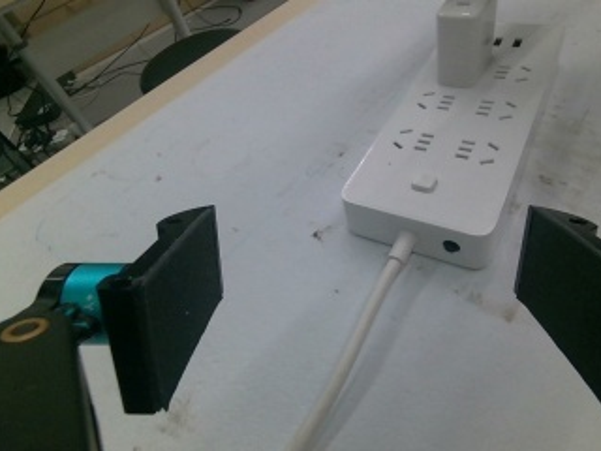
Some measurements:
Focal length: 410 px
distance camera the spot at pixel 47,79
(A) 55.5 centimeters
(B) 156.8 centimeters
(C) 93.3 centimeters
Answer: B
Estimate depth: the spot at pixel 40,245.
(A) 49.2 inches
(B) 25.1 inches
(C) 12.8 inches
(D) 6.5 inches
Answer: C
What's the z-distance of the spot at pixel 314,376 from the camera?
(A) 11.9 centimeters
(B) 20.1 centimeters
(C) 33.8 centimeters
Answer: B
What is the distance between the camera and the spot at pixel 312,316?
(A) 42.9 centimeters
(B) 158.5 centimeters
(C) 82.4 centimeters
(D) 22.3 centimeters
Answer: D
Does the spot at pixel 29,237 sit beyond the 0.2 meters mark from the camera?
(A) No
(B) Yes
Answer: B
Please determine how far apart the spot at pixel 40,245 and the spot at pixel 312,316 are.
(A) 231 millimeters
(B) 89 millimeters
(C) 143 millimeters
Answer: A
